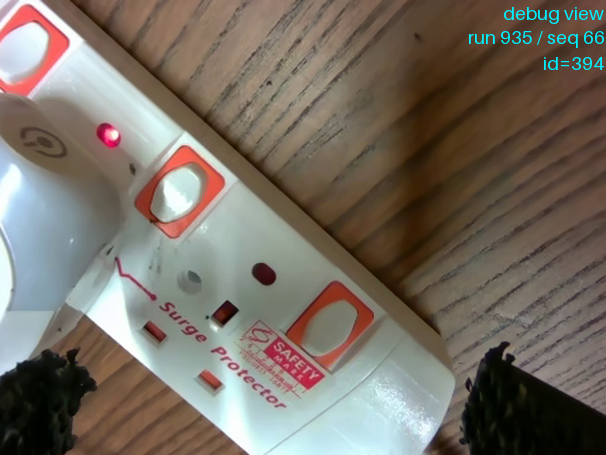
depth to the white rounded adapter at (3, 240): 7.6 cm
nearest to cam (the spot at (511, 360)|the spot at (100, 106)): The spot at (100, 106)
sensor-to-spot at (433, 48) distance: 10.9 cm
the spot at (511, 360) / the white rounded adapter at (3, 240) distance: 14.4 cm
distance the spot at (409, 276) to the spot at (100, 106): 10.1 cm
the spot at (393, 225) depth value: 12.5 cm
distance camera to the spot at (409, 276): 13.0 cm
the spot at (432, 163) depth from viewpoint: 11.8 cm
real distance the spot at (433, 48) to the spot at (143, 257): 9.6 cm
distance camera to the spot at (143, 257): 11.2 cm
